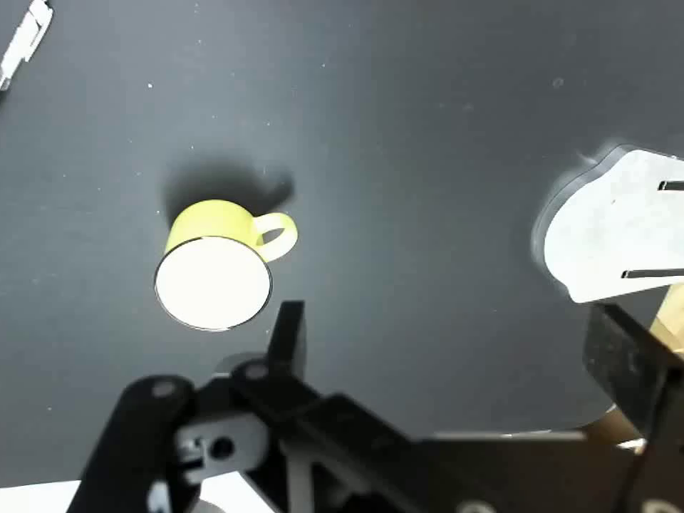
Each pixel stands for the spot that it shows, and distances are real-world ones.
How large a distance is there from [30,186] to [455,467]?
19.13 inches

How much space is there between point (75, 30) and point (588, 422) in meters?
0.809

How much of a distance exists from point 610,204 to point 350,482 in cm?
55.4

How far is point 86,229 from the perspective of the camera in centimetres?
48.9

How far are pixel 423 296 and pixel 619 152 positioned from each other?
0.254 metres

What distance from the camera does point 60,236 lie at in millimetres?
488

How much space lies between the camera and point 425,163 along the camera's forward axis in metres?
0.513

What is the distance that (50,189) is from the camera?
1.523 feet

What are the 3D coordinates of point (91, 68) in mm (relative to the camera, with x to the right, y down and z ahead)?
(-198, -150, 419)

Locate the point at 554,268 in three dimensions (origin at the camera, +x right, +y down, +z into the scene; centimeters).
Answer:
(24.0, 1.3, 58.5)

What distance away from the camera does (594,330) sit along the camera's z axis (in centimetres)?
15.6

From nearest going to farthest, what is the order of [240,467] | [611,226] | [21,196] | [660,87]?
[240,467] < [21,196] < [660,87] < [611,226]

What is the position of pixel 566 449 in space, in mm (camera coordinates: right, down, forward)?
(40, 34, 92)

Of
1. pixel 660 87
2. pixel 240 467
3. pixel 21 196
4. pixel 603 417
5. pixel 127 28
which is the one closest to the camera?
pixel 240 467

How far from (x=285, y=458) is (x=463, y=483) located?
0.039 m

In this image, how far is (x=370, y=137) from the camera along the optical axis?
0.489 m

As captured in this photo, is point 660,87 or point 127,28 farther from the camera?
point 660,87

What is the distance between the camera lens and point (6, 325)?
527 millimetres

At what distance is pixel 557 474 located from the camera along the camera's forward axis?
0.282 ft

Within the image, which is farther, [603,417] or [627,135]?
[603,417]

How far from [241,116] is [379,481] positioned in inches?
16.66

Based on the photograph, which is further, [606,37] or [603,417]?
[603,417]

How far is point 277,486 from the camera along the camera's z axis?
107 mm
